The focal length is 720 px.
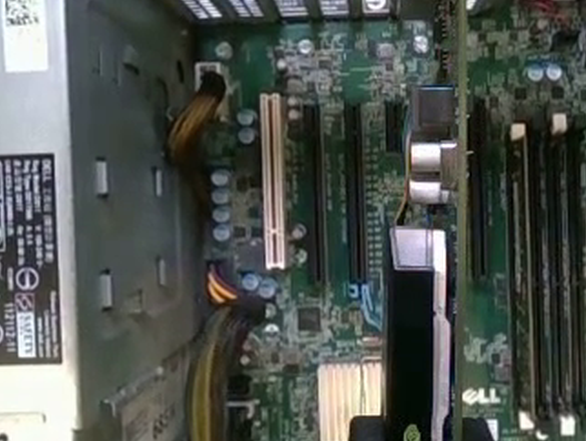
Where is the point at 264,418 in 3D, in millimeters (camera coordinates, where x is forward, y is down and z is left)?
(370, 101, 14)

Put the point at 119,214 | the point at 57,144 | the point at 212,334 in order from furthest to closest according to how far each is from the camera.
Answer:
the point at 212,334
the point at 119,214
the point at 57,144

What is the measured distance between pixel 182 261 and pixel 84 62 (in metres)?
0.125

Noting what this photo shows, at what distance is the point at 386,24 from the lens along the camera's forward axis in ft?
1.150

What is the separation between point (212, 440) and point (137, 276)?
0.238 ft

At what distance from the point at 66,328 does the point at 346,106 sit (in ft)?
0.606

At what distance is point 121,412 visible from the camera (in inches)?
10.52

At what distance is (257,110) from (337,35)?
0.180 feet

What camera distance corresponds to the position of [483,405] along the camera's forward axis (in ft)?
1.178

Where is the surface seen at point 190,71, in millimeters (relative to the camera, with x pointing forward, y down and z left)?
(365, -74, 50)

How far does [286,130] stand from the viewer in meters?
0.360

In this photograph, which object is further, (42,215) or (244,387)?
(244,387)

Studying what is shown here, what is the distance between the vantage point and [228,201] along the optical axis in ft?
1.197

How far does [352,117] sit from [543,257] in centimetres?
11.9

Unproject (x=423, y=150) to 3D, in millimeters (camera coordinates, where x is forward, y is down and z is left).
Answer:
(143, -14, -26)

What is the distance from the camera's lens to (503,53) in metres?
0.349

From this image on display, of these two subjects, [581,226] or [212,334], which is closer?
[212,334]

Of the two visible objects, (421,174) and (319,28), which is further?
(319,28)

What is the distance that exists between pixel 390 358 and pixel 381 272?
0.727ft

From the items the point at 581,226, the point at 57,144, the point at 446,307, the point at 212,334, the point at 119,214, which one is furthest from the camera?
the point at 581,226

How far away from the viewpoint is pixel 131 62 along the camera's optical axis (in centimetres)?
28.7

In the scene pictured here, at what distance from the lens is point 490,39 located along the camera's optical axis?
1.151 feet

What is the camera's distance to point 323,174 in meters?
0.360
